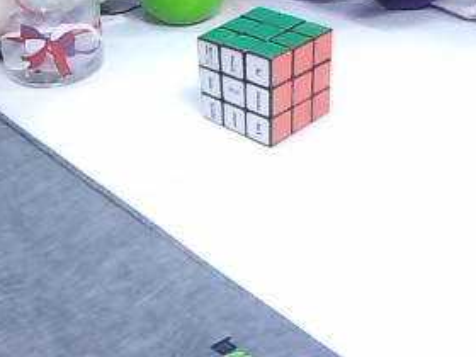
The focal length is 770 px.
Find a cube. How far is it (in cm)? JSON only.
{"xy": [262, 63], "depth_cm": 42.9}
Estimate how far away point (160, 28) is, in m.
0.618
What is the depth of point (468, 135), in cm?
44.3
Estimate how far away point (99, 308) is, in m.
0.310
